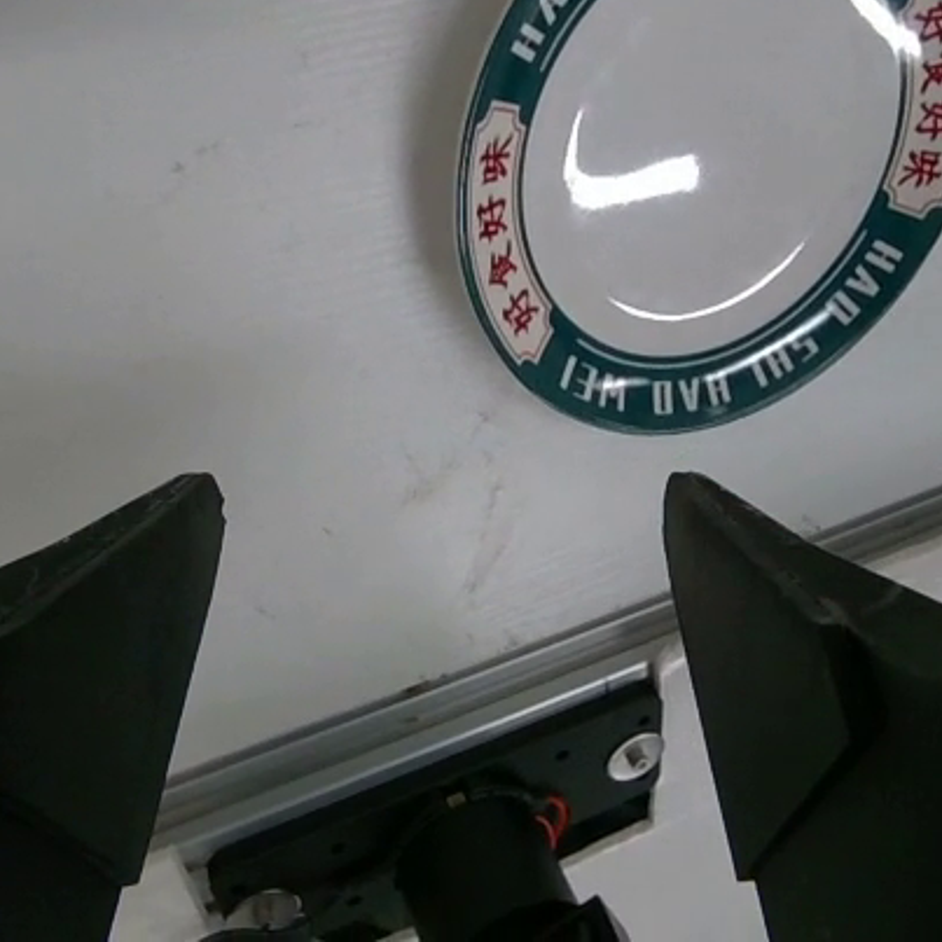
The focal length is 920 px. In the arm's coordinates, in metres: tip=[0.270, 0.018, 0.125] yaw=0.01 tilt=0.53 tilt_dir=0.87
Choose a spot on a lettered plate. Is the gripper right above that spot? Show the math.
Lettered plate: pixel (732, 89)
Spot straight below the gripper: (297, 263)
Gap right in the picture ≈ 0.128 m
Gap up in the picture ≈ 0.037 m
Picture right, in the arm's axes = (cos(yaw), sin(yaw)) = (cos(0.01), sin(0.01)) = (1.000, 0.010)
Picture up, in the arm's axes = (-sin(yaw), cos(yaw)) = (-0.010, 1.000)
Move = gap right × picture right + gap up × picture up = 0.128 × (1.000, 0.010) + 0.037 × (-0.010, 1.000) = (0.128, 0.038) m
New position = tip + move = (0.270, 0.018) + (0.128, 0.038) = (0.398, 0.056) m
Distance to move = √(0.128² + 0.038²) = 0.134 m
Lined up (within 0.02 m)? 0.134 ≥ 0.02, so no
